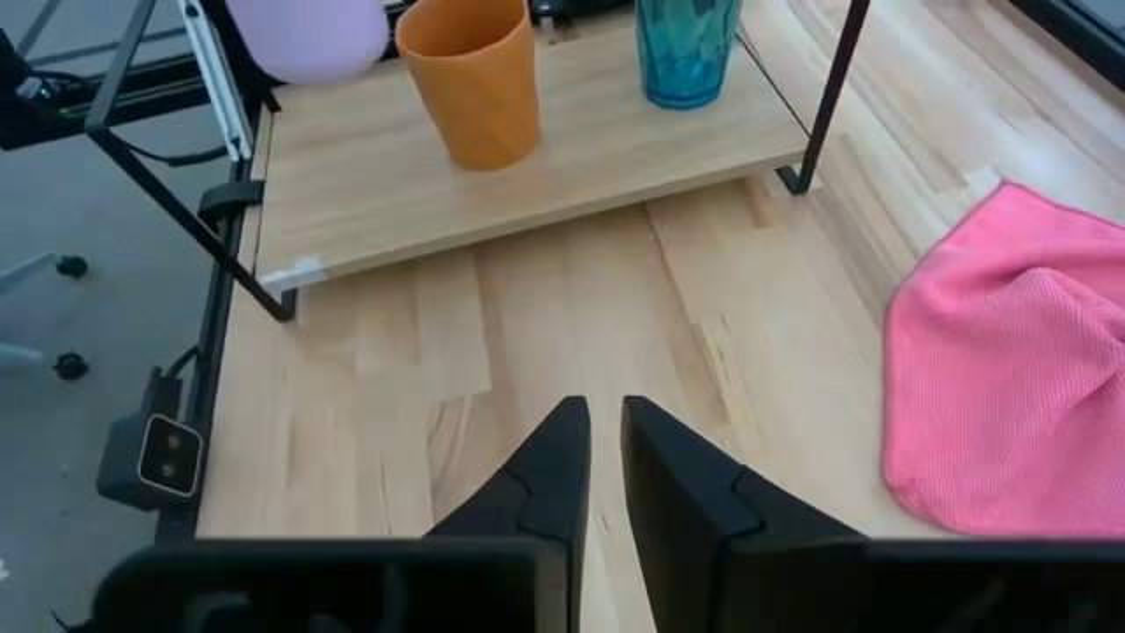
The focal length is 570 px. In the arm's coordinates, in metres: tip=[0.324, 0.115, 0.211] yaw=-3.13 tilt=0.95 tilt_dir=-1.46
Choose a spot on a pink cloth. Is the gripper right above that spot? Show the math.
Pink cloth: at (1006, 315)
Where the gripper would land: (636, 592)
Gap right in the picture ≈ 0.226 m
Gap up in the picture ≈ 0.138 m
Picture right, in the arm's axes = (cos(yaw), sin(yaw)) = (cos(-3.13), sin(-3.13)) = (-1.000, -0.012)
Picture up, in the arm's axes = (-sin(yaw), cos(yaw)) = (0.012, -1.000)
Move = gap right × picture right + gap up × picture up = 0.226 × (-1.000, -0.012) + 0.138 × (0.012, -1.000) = (-0.224, -0.141) m
New position = tip + move = (0.324, 0.115) + (-0.224, -0.141) = (0.100, -0.026) m
Distance to move = √((-0.224)² + (-0.141)²) = 0.265 m
Lined up (within 0.02 m)? 0.265 ≥ 0.02, so no
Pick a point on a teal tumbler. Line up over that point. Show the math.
Teal tumbler: at (686, 27)
Where the gripper would land: (636, 592)
Gap right in the picture ≈ 0.058 m
Gap up in the picture ≈ 0.313 m
Picture right, in the arm's axes = (cos(yaw), sin(yaw)) = (cos(-3.13), sin(-3.13)) = (-1.000, -0.012)
Picture up, in the arm's axes = (-sin(yaw), cos(yaw)) = (0.012, -1.000)
Move = gap right × picture right + gap up × picture up = 0.058 × (-1.000, -0.012) + 0.313 × (0.012, -1.000) = (-0.054, -0.314) m
New position = tip + move = (0.324, 0.115) + (-0.054, -0.314) = (0.270, -0.199) m
Distance to move = √((-0.054)² + (-0.314)²) = 0.319 m
Lined up already (within 0.02 m)? 0.319 ≥ 0.02, so no
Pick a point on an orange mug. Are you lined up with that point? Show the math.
Orange mug: at (463, 37)
Where the gripper would land: (636, 592)
Gap right in the picture ≈ -0.090 m
Gap up in the picture ≈ 0.329 m
Picture right, in the arm's axes = (cos(yaw), sin(yaw)) = (cos(-3.13), sin(-3.13)) = (-1.000, -0.012)
Picture up, in the arm's axes = (-sin(yaw), cos(yaw)) = (0.012, -1.000)
Move = gap right × picture right + gap up × picture up = -0.090 × (-1.000, -0.012) + 0.329 × (0.012, -1.000) = (0.094, -0.328) m
New position = tip + move = (0.324, 0.115) + (0.094, -0.328) = (0.418, -0.213) m
Distance to move = √(0.094² + (-0.328)²) = 0.341 m
Lined up (within 0.02 m)? 0.341 ≥ 0.02, so no
